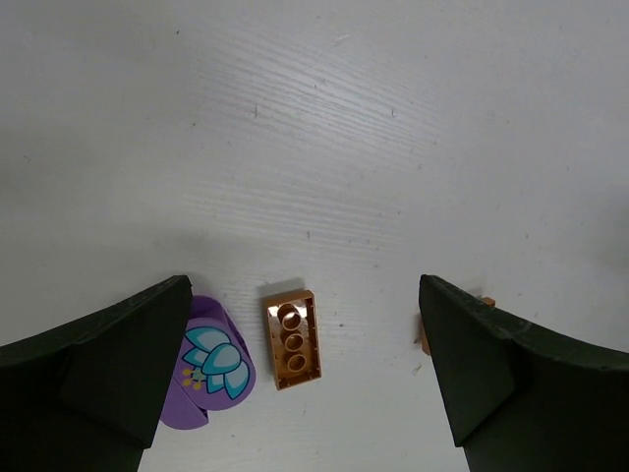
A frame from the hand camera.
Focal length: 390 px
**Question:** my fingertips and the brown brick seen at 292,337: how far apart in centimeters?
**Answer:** 11.6cm

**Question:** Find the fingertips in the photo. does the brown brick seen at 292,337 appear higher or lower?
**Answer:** lower

